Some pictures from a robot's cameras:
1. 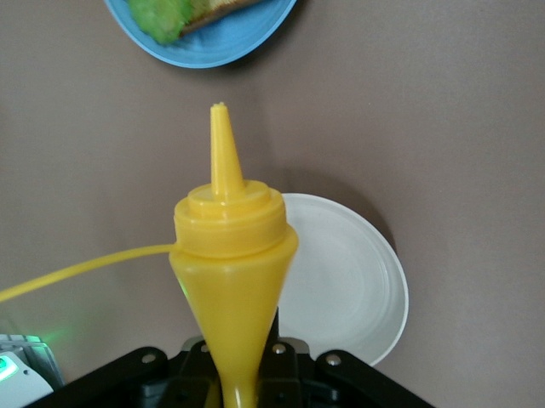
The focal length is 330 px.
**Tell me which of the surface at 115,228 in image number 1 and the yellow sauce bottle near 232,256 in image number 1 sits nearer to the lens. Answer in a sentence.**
Of the surface at 115,228 in image number 1 and the yellow sauce bottle near 232,256 in image number 1, nearest the camera position is the yellow sauce bottle near 232,256 in image number 1.

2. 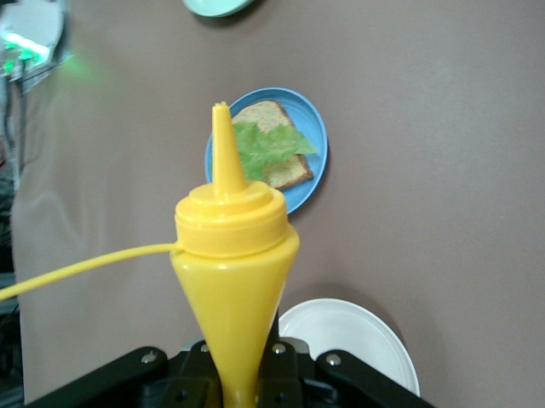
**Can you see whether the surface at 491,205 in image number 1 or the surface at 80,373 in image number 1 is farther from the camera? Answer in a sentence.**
Of the surface at 491,205 in image number 1 and the surface at 80,373 in image number 1, the one farther from the camera is the surface at 80,373 in image number 1.

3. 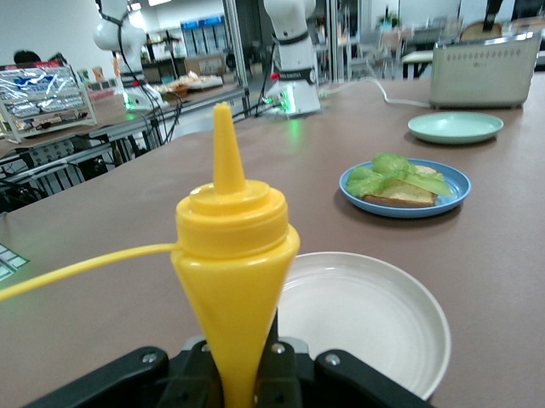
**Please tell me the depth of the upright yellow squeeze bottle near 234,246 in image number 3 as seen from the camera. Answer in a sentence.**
Seen from the camera, the upright yellow squeeze bottle near 234,246 in image number 3 lies at a depth of 0.098m.

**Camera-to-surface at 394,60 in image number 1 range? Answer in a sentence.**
The distance between the lens and the surface at 394,60 in image number 1 is 0.261m.

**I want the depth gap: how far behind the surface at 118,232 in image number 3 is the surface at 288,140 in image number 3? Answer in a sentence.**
Subtracting the depth of the surface at 118,232 in image number 3 from that of the surface at 288,140 in image number 3 gives 0.342m.

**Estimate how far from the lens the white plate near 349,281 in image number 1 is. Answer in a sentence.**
The distance between the lens and the white plate near 349,281 in image number 1 is 0.315m.

